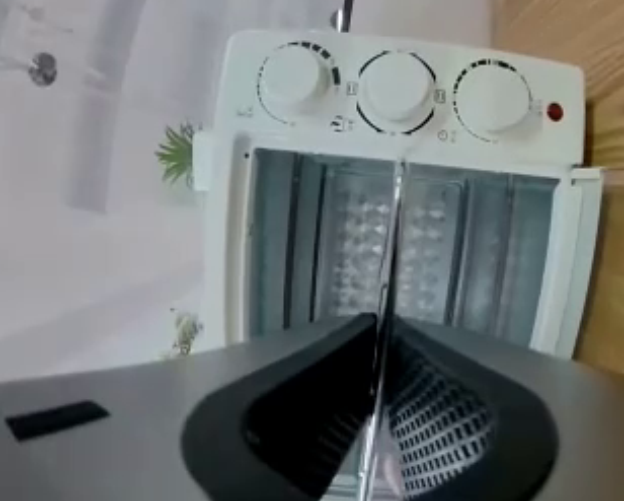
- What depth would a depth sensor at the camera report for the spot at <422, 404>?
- In this image, the depth of the spot at <422, 404> is roughly 0.094 m.
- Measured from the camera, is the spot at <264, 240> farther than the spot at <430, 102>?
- Yes.
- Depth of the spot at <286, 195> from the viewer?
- Seen from the camera, the spot at <286, 195> lies at a depth of 0.238 m.
